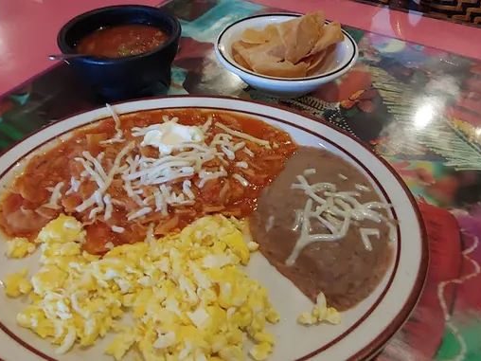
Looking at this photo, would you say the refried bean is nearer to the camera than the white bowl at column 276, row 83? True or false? true
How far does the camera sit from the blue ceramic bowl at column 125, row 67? approximately 56.6 centimeters
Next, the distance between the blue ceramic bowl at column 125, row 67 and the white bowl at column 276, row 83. approximately 13.4 centimeters
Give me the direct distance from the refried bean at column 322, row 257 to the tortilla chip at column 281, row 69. approximately 20.3 centimeters
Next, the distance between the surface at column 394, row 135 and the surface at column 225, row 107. approximately 15.0 centimeters
